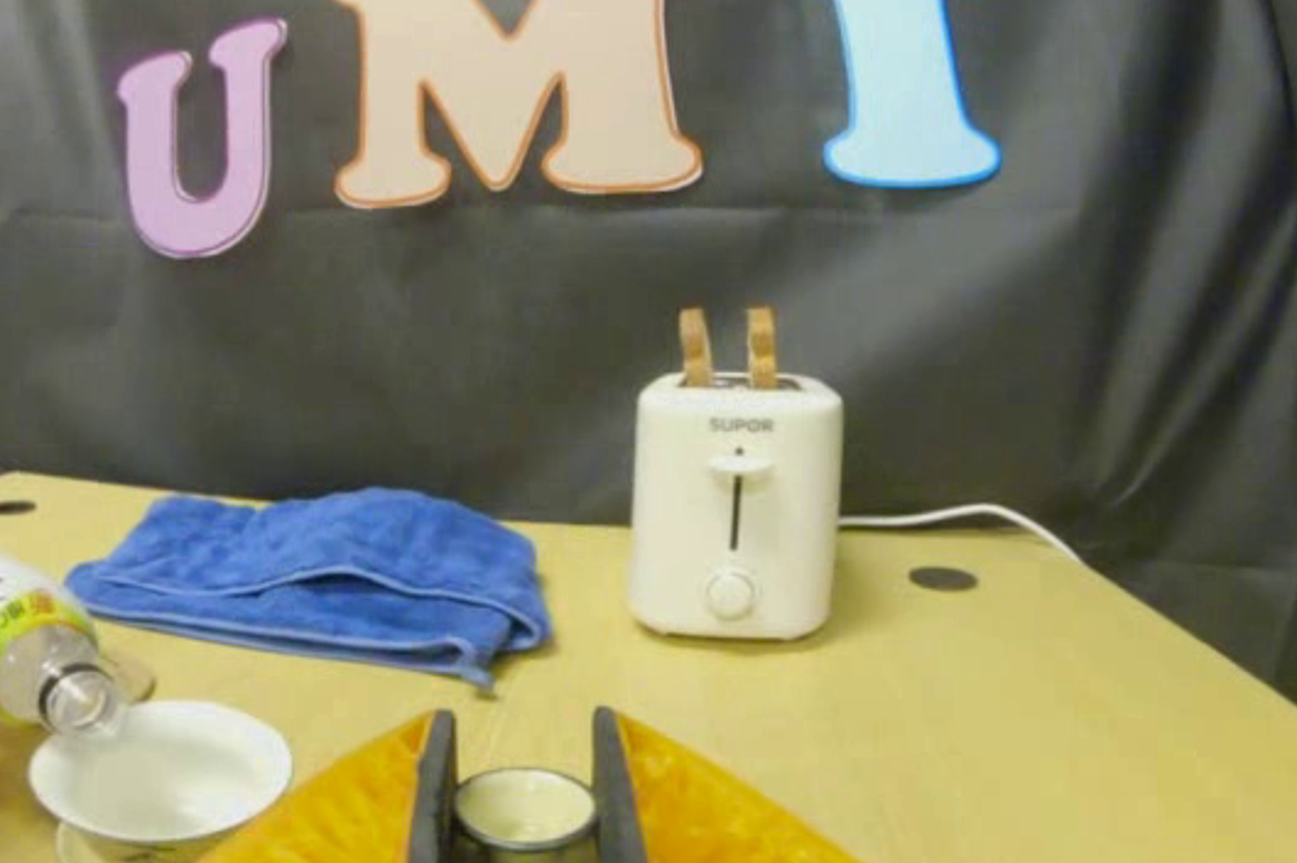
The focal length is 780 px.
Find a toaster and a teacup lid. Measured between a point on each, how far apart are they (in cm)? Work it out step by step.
Toaster: pixel (736, 503), depth ≈ 44.0 cm
Teacup lid: pixel (523, 810), depth ≈ 11.8 cm
Difference across the image ≈ 11.9 cm
Depth difference = 44.0 - 11.8 = 32.2 cm
Distance = √(difference across the image² + depth difference²) = √(11.9² + 32.2²) = 34.3 cm
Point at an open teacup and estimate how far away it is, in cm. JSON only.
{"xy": [163, 778], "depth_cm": 20.6}
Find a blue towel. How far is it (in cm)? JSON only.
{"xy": [310, 582], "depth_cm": 47.4}
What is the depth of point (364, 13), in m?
0.759
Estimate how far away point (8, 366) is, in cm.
92.7
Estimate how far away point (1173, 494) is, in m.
0.563
